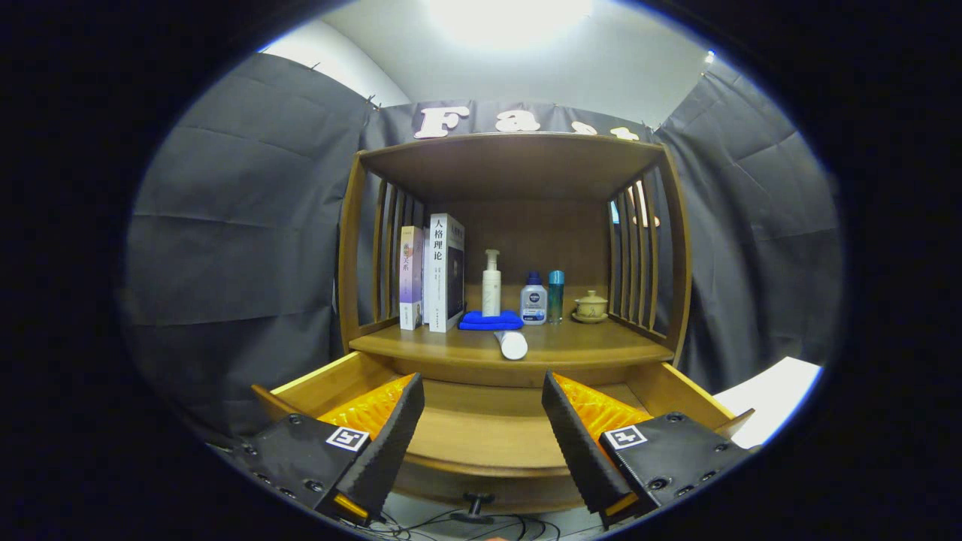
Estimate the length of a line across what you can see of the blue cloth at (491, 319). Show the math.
Actual size ≈ 12.4 cm
Opposite edges: (460, 321), (521, 319)
Apparent size = √((521 − 460)² + (321 − 319)²) = 61 px
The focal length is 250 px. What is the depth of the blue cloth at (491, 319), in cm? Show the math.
Depth = focal length × actual size / apparent size = 250 × 12.4 / 61 = 50.8 cm
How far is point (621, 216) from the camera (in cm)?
51.1
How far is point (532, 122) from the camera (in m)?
1.002
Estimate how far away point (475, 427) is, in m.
0.296
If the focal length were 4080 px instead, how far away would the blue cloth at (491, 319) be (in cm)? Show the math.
Depth = focal length × actual size / apparent size = 4080 × 12.4 / 61 = 829.4 cm
